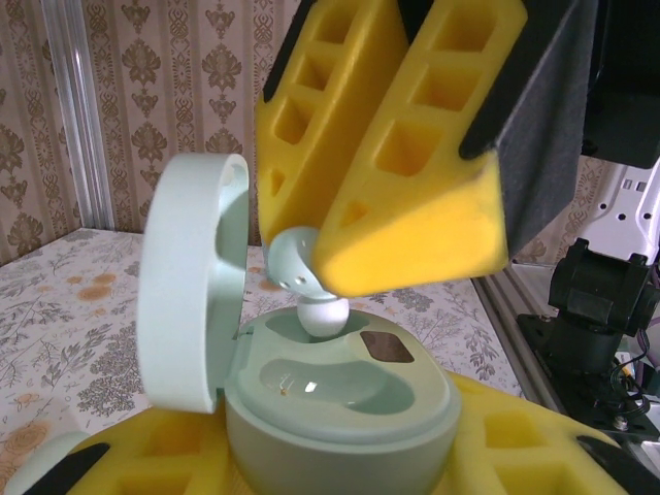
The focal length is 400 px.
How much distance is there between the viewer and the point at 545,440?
0.060 m

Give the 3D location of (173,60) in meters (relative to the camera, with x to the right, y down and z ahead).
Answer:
(-0.269, -0.317, 0.672)

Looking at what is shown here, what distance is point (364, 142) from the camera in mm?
76

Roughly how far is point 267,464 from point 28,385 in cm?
43.9

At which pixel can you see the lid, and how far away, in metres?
(191, 290), 0.048 metres

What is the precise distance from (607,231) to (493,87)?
38.9 centimetres

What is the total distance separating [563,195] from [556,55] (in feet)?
0.129

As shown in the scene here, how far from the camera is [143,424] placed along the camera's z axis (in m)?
0.066

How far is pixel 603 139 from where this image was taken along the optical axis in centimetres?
10.6

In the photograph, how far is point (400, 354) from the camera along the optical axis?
76 millimetres

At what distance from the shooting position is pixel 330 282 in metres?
0.079

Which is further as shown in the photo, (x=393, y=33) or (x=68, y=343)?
(x=68, y=343)

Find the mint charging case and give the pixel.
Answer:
[340,403]

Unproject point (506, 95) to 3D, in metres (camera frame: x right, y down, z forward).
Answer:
(0.027, -0.023, 0.061)

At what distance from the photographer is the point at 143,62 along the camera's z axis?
0.678 meters

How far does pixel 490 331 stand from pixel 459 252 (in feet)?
1.600

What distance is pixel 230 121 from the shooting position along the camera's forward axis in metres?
0.701

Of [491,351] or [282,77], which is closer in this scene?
[282,77]

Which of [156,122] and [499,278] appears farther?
[156,122]
